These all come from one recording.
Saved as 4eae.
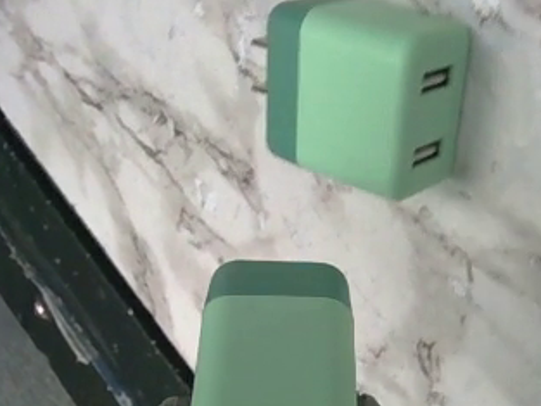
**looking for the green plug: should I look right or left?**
right

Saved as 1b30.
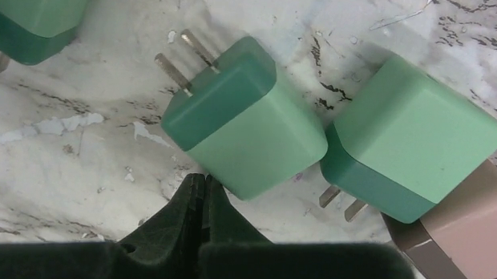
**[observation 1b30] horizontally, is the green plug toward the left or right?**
right

